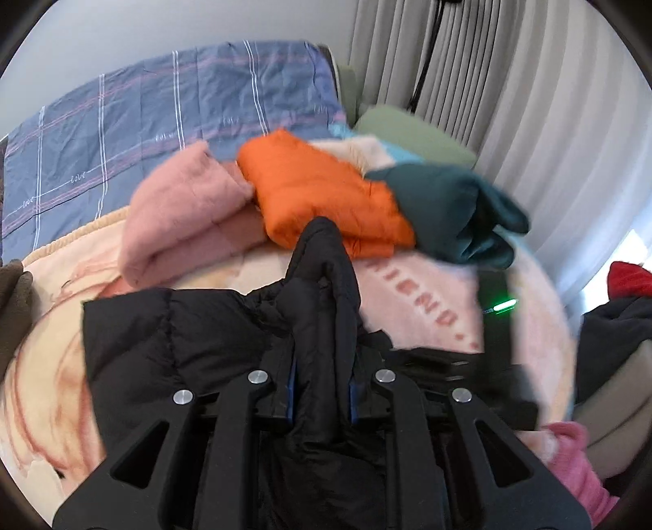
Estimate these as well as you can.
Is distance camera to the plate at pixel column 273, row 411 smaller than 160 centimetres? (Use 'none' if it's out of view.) none
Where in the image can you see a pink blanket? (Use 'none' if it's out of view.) column 420, row 301
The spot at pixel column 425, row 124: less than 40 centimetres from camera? nope
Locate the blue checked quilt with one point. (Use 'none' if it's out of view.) column 163, row 118
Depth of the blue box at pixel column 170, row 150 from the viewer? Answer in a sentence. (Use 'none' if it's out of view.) none
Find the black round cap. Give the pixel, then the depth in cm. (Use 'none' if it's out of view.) none
